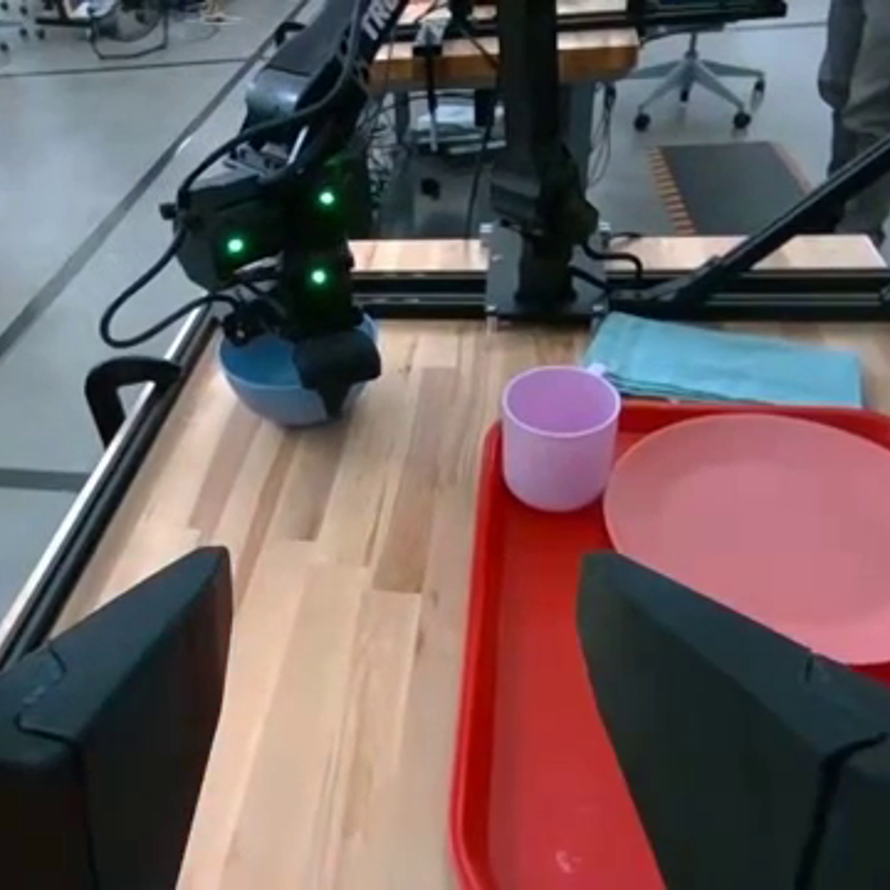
Depth-wise, the mug or the napkin: which comes first?
the mug
To pick up the mug, how wide is it across?
around 8.2 cm
Find which of the tray and the plate lies farther from the camera.
the plate
